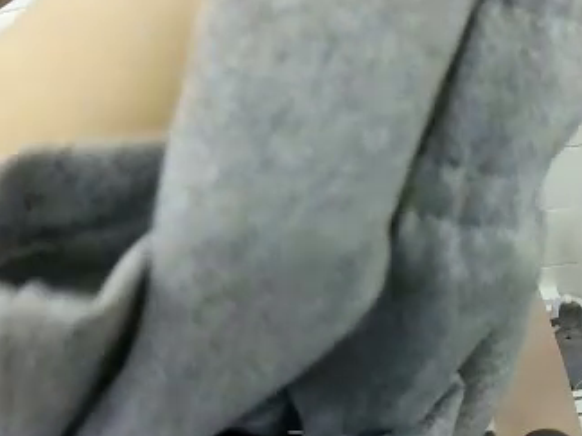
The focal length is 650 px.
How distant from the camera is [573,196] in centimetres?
169.3

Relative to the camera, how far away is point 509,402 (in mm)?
616

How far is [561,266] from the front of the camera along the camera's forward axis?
1800mm

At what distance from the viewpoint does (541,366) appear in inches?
25.77

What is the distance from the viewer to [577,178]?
5.475 ft
